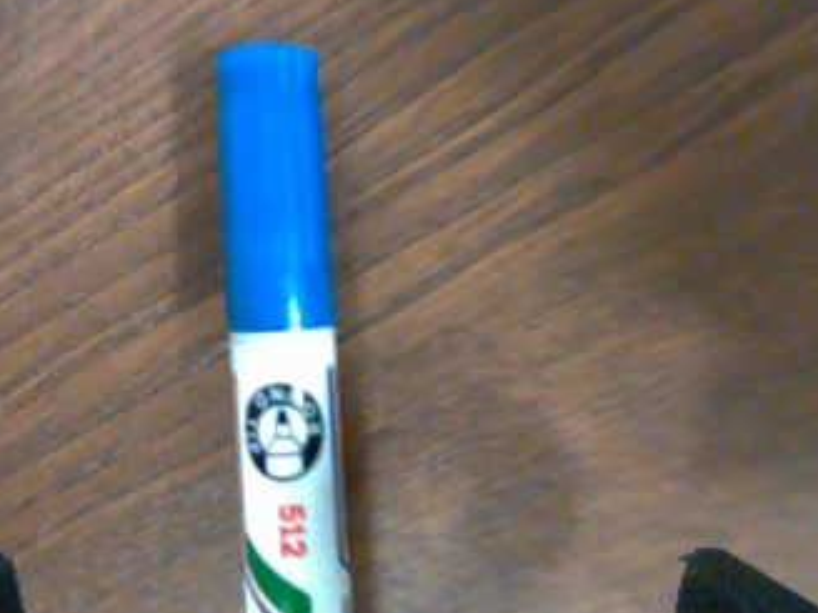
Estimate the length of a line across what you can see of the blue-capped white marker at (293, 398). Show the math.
Real size ≈ 1.4 cm
Edge pixels: (236, 401), (336, 396)
Size in pixels = √((336 - 236)² + (401 - 396)²) = 100 px
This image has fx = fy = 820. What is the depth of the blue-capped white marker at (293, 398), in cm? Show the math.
Distance from the camera = focal length × real size / size in pixels = 820 × 1.4 / 100 = 11.5 cm
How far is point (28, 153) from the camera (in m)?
0.135
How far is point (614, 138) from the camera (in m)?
0.112
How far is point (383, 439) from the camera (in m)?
0.123
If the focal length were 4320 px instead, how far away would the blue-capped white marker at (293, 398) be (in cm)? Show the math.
Distance from the camera = focal length × real size / size in pixels = 4320 × 1.4 / 100 = 60.5 cm
